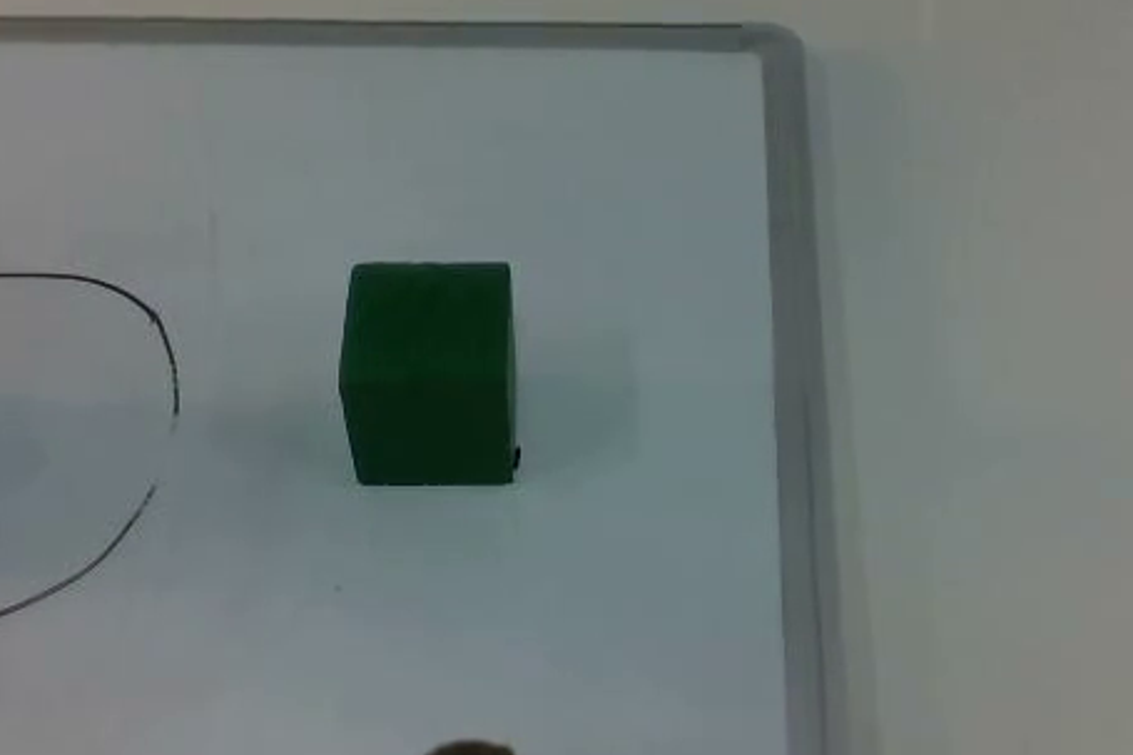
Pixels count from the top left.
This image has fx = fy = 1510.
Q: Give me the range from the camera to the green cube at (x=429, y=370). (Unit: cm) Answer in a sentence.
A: The green cube at (x=429, y=370) has a depth from the camera of 43.0 centimeters.
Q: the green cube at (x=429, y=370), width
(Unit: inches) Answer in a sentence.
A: The estimated width of the green cube at (x=429, y=370) is 1.9 inches.
